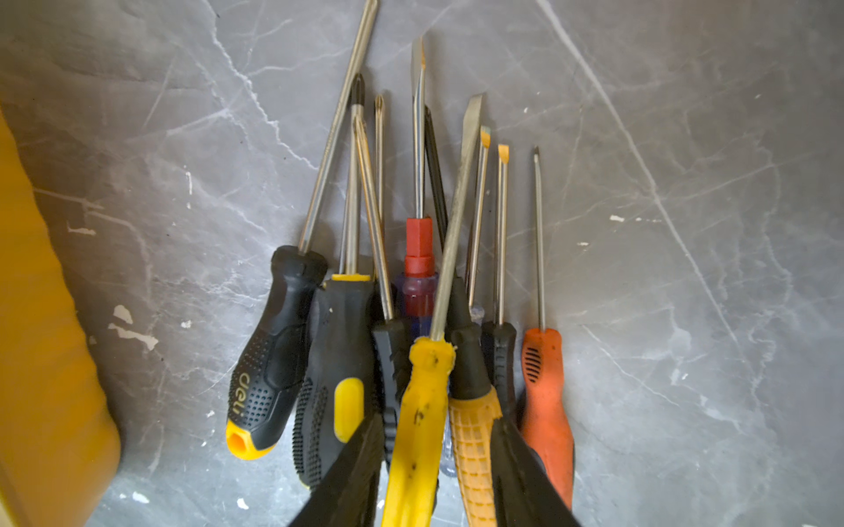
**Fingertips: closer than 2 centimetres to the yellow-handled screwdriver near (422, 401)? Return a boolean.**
true

